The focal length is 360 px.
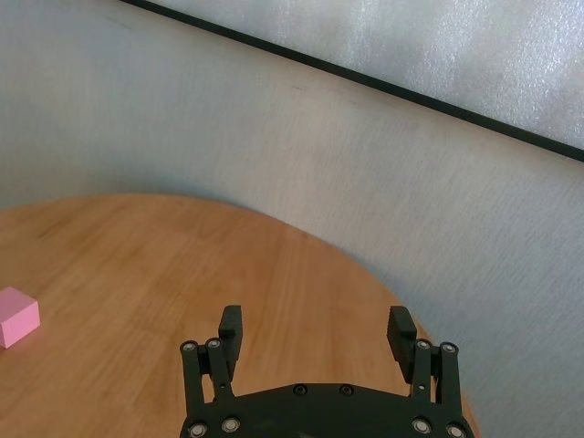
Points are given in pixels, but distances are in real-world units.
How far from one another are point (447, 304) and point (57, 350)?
1.615ft

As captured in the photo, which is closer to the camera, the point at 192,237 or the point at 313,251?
the point at 192,237

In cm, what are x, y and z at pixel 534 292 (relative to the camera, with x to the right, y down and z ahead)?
(32.9, 9.7, 48.4)

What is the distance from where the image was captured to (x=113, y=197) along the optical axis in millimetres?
518

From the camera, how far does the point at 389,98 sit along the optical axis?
45.8cm

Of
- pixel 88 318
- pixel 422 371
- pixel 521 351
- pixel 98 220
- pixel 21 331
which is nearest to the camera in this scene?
pixel 422 371

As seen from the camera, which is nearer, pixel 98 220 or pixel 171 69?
pixel 98 220

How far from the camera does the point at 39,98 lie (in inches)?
25.82

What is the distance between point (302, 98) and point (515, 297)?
1.325ft

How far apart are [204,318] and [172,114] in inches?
14.32

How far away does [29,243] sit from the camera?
0.397m

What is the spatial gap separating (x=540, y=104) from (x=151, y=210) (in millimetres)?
501

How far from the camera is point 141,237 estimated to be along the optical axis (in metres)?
0.459

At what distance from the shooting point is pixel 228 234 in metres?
0.517

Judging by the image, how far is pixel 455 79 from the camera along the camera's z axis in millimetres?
404

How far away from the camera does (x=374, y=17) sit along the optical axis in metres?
0.411

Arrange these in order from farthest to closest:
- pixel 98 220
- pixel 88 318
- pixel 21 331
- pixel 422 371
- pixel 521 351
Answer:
pixel 521 351
pixel 98 220
pixel 88 318
pixel 21 331
pixel 422 371

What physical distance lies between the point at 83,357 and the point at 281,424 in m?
0.275

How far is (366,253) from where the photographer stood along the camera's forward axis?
555 millimetres

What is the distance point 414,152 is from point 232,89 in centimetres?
27.7

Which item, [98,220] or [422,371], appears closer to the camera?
[422,371]

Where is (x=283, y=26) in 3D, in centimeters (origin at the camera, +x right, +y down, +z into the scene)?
(-1.1, -24.5, 45.1)

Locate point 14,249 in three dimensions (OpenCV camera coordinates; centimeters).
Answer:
(-29.8, 3.1, 38.3)
